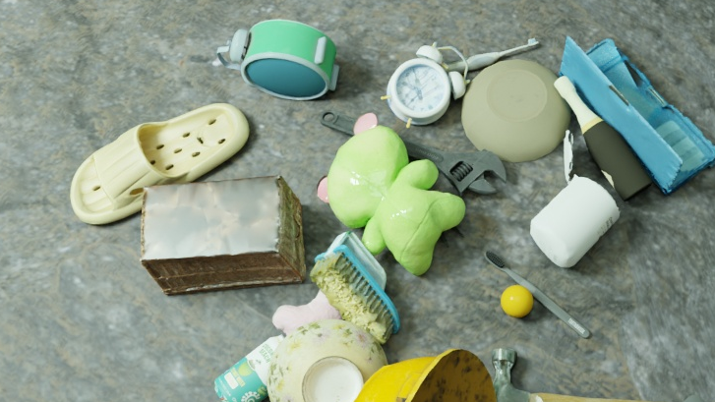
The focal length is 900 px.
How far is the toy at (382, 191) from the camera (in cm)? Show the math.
Edges: (336, 153), (439, 238)
Physical size across the line of sight ≈ 17.1 cm
Size in pixels = sqrt((439 - 336)^2 + (238 - 153)^2) = 134 px
Distance from the camera = focal length * physical size / size in pixels = 900 * 17.1 / 134 = 114.9 cm
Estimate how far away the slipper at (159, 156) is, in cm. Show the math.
Edges: (70, 205), (241, 111)
Physical size across the line of sight ≈ 26.4 cm
Size in pixels = sqrt((241 - 70)^2 + (205 - 111)^2) = 195 px
Distance from the camera = focal length * physical size / size in pixels = 900 * 26.4 / 195 = 121.8 cm
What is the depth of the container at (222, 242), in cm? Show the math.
Edges: (140, 235), (303, 235)
Physical size across the line of sight ≈ 20.7 cm
Size in pixels = 303 - 140 = 163 px
Distance from the camera = focal length * physical size / size in pixels = 900 * 20.7 / 163 = 114.3 cm
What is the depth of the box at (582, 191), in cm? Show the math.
Edges: (583, 137), (538, 248)
Physical size across the line of sight ≈ 15.3 cm
Size in pixels = sqrt((583 - 538)^2 + (248 - 137)^2) = 120 px
Distance from the camera = focal length * physical size / size in pixels = 900 * 15.3 / 120 = 114.8 cm
